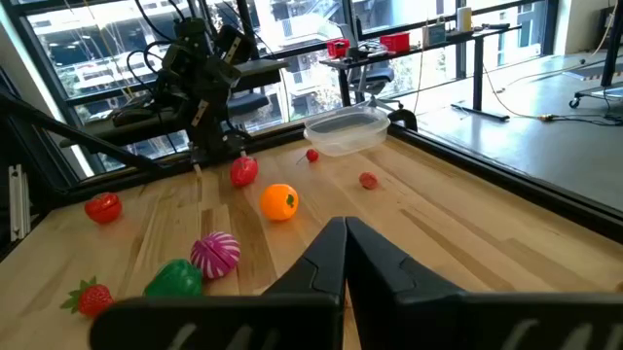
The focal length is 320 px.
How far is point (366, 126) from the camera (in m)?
0.650
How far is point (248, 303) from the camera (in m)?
0.036
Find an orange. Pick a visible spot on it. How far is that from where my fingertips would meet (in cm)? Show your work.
Where the fingertips would meet: at (350, 231), depth ≈ 10.9 cm
Orange: at (279, 197), depth ≈ 44.2 cm
Ahead = object depth - fingertip depth = 44.2 - 10.9 = 33.3 cm
Right of the fingertips ≈ -6.5 cm
Down from the fingertips ≈ 0.9 cm
Distance = sqrt(ahead^2 + right^2 + down^2) = sqrt(33.3^2 + (-6.5)^2 + 0.9^2) = 33.9 cm
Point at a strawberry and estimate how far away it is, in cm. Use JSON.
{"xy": [90, 300], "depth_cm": 34.0}
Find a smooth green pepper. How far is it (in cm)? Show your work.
Position in the image: (176, 282)
Opposite edges: (155, 277), (201, 277)
Size in pixels = 201 - 155 = 46 px
Actual size ≈ 4.7 cm
Depth = focal length * actual size / size in pixels = 320 * 4.7 / 46 = 32.7 cm
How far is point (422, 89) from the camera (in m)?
3.793
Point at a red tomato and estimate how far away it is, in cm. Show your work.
Position in the image: (102, 208)
Opposite edges: (96, 195), (111, 221)
Size in pixels = sqrt((111 - 96)^2 + (221 - 195)^2) = 30 px
Actual size ≈ 5.2 cm
Depth = focal length * actual size / size in pixels = 320 * 5.2 / 30 = 55.5 cm
